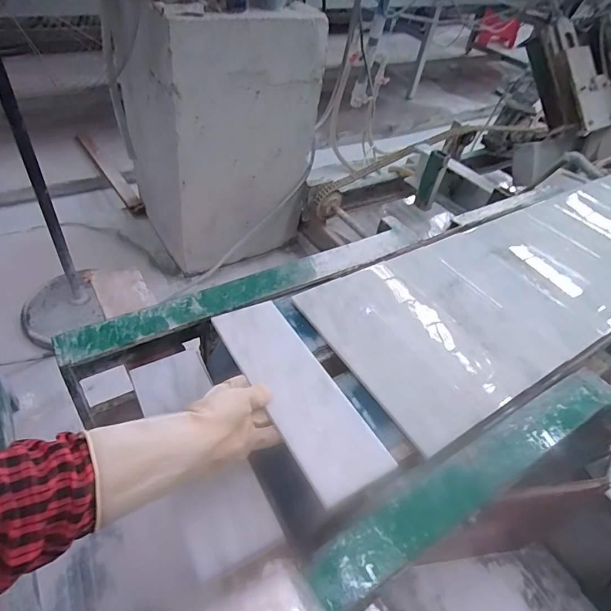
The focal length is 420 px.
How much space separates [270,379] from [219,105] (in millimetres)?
1052

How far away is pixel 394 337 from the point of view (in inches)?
25.31

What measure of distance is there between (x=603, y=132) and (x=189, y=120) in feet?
4.210

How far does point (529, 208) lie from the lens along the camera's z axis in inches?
37.93

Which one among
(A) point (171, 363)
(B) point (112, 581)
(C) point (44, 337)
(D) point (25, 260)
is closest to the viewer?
(A) point (171, 363)

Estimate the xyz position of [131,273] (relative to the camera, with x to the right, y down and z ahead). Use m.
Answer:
(-0.334, -0.062, 0.787)

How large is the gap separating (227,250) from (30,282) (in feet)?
3.238

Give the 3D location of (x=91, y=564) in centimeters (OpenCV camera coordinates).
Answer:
(-53.6, 64.6, 103.1)

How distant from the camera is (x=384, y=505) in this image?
50.0cm

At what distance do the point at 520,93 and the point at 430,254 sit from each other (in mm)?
2081

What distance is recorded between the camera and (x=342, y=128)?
2607mm

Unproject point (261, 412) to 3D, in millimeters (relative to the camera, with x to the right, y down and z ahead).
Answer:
(-55, 133, 522)

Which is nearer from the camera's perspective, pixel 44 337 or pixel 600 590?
pixel 600 590

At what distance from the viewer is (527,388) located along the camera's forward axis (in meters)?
0.619

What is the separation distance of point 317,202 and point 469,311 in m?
1.055

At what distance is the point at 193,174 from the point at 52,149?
1061mm

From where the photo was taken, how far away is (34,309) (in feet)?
4.966

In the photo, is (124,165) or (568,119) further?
(124,165)

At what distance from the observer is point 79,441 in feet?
1.187

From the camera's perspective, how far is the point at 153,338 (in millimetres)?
631

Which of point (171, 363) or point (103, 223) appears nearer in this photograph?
point (171, 363)

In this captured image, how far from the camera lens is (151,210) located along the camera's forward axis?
1889 mm

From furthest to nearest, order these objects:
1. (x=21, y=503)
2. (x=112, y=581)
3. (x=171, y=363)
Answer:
(x=112, y=581) > (x=171, y=363) > (x=21, y=503)
